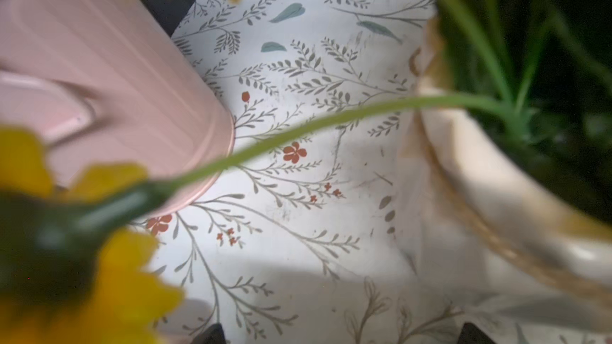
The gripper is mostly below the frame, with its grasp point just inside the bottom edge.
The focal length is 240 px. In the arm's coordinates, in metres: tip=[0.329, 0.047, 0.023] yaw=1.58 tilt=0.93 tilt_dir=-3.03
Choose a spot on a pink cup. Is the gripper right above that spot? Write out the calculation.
Pink cup: pixel (110, 79)
Going straight down, the gripper lands at: (344, 334)
Error right in the image ~ -0.077 m
Error up in the image ~ 0.082 m
Image right, in the arm's axes = (cos(yaw), sin(yaw)) = (cos(1.58), sin(1.58)) = (-0.009, 1.000)
Image up, in the arm's axes = (-sin(yaw), cos(yaw)) = (-1.000, -0.009)
Move = error right * image right + error up * image up = -0.077 * (-0.009, 1.000) + 0.082 * (-1.000, -0.009) = (-0.081, -0.078) m
Target = tip + move = (0.329, 0.047) + (-0.081, -0.078) = (0.248, -0.031) m
Length of the move = sqrt((-0.081)**2 + (-0.078)**2) = 0.112 m
Lined up (within 0.02 m)? 0.112 >= 0.02, so no
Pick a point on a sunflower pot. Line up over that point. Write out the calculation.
Sunflower pot: pixel (497, 223)
Going straight down, the gripper lands at: (344, 334)
Error right in the image ~ 0.039 m
Error up in the image ~ 0.020 m
Image right, in the arm's axes = (cos(yaw), sin(yaw)) = (cos(1.58), sin(1.58)) = (-0.009, 1.000)
Image up, in the arm's axes = (-sin(yaw), cos(yaw)) = (-1.000, -0.009)
Move = error right * image right + error up * image up = 0.039 * (-0.009, 1.000) + 0.020 * (-1.000, -0.009) = (-0.020, 0.039) m
Target = tip + move = (0.329, 0.047) + (-0.020, 0.039) = (0.309, 0.086) m
Length of the move = sqrt((-0.020)**2 + 0.039**2) = 0.044 m
Lined up to begin with (within 0.02 m)? 0.044 >= 0.02, so no
